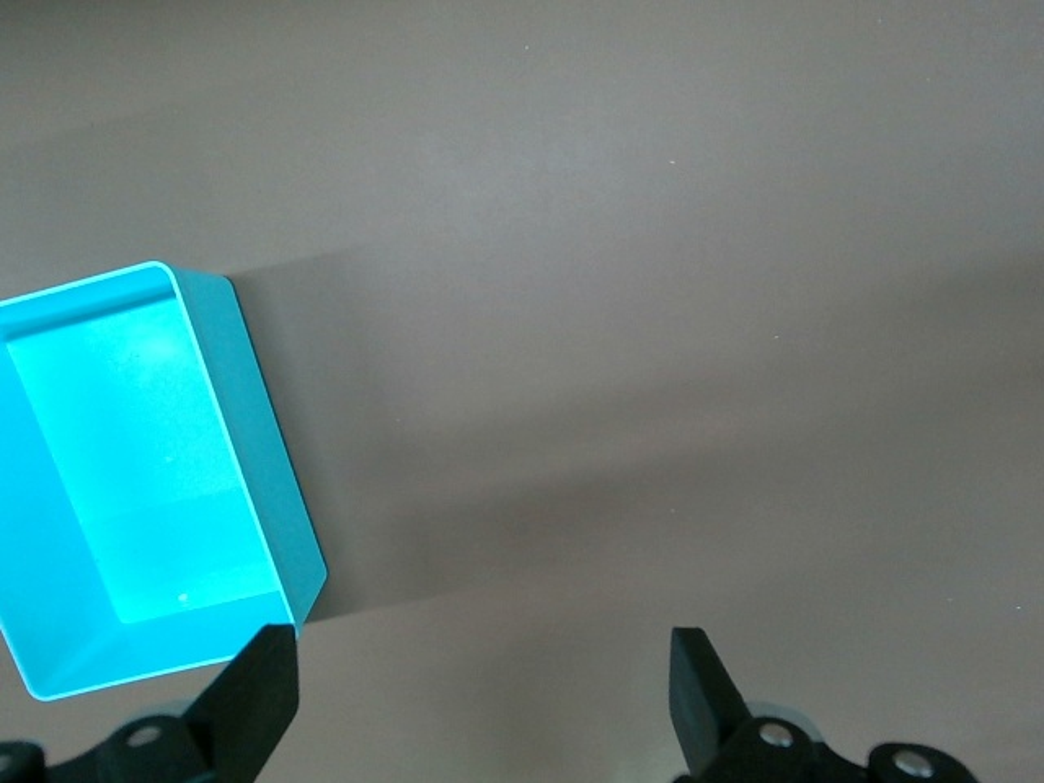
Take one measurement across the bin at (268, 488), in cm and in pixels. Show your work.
Real size ~ 32.7 cm
Edge pixels: (79, 281), (181, 669)
Size in pixels = sqrt((181 - 79)**2 + (669 - 281)**2) = 401 px
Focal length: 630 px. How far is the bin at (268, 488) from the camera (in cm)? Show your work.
Distance from the camera = focal length * real size / size in pixels = 630 * 32.7 / 401 = 51.4 cm
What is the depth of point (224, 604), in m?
0.616
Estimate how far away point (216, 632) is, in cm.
56.9
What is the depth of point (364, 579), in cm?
61.0
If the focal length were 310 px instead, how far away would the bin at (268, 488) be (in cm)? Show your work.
Distance from the camera = focal length * real size / size in pixels = 310 * 32.7 / 401 = 25.3 cm
